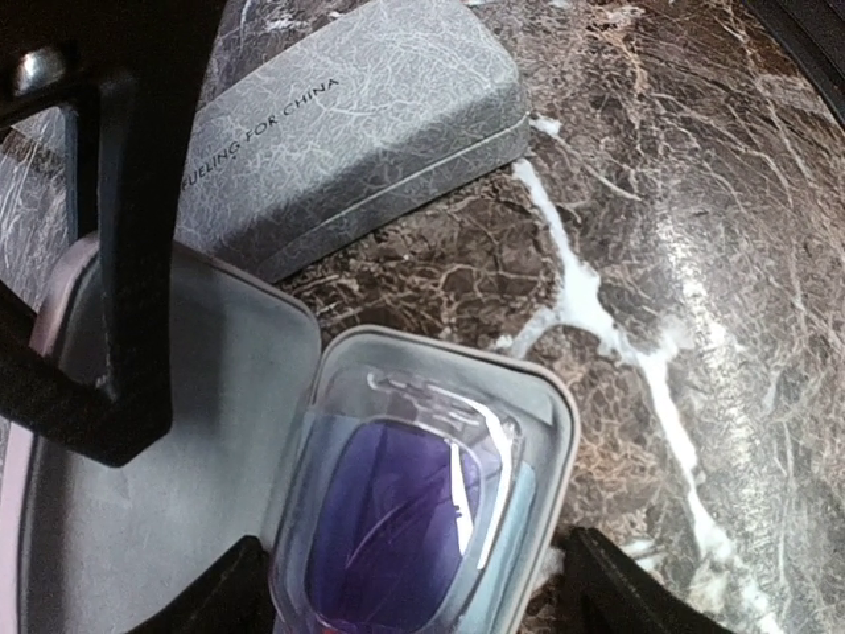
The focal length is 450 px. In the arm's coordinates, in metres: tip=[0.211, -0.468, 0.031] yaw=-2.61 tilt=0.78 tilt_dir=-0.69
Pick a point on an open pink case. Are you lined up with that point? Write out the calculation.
Open pink case: at (561, 403)
Spot straight below the gripper: (423, 557)
Offset right in the picture ~ 0.031 m
Offset up in the picture ~ 0.035 m
Picture right, in the arm's axes = (cos(yaw), sin(yaw)) = (cos(-2.61), sin(-2.61)) = (-0.862, -0.507)
Picture up, in the arm's axes = (-sin(yaw), cos(yaw)) = (0.507, -0.862)
Move = offset right * picture right + offset up * picture up = 0.031 * (-0.862, -0.507) + 0.035 * (0.507, -0.862) = (-0.009, -0.046) m
New position = tip + move = (0.211, -0.468) + (-0.009, -0.046) = (0.202, -0.514) m
Distance to move = sqrt((-0.009)**2 + (-0.046)**2) = 0.047 m
Lined up (within 0.02 m)? 0.047 >= 0.02, so no
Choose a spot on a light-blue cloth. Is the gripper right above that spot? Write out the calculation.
Light-blue cloth: at (514, 507)
Spot straight below the gripper: (423, 557)
Offset right in the picture ~ 0.019 m
Offset up in the picture ~ 0.011 m
Picture right, in the arm's axes = (cos(yaw), sin(yaw)) = (cos(-2.61), sin(-2.61)) = (-0.862, -0.507)
Picture up, in the arm's axes = (-sin(yaw), cos(yaw)) = (0.507, -0.862)
Move = offset right * picture right + offset up * picture up = 0.019 * (-0.862, -0.507) + 0.011 * (0.507, -0.862) = (-0.011, -0.019) m
New position = tip + move = (0.211, -0.468) + (-0.011, -0.019) = (0.200, -0.487) m
Distance to move = sqrt((-0.011)**2 + (-0.019)**2) = 0.022 m
Lined up (within 0.02 m)? 0.022 >= 0.02, so no
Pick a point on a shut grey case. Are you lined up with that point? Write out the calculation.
Shut grey case: at (358, 126)
Spot straight below the gripper: (423, 557)
Offset right in the picture ~ -0.009 m
Offset up in the picture ~ 0.104 m
Picture right, in the arm's axes = (cos(yaw), sin(yaw)) = (cos(-2.61), sin(-2.61)) = (-0.862, -0.507)
Picture up, in the arm's axes = (-sin(yaw), cos(yaw)) = (0.507, -0.862)
Move = offset right * picture right + offset up * picture up = -0.009 * (-0.862, -0.507) + 0.104 * (0.507, -0.862) = (0.060, -0.085) m
New position = tip + move = (0.211, -0.468) + (0.060, -0.085) = (0.271, -0.553) m
Distance to move = sqrt(0.060**2 + (-0.085)**2) = 0.104 m
Lined up (within 0.02 m)? 0.104 >= 0.02, so no
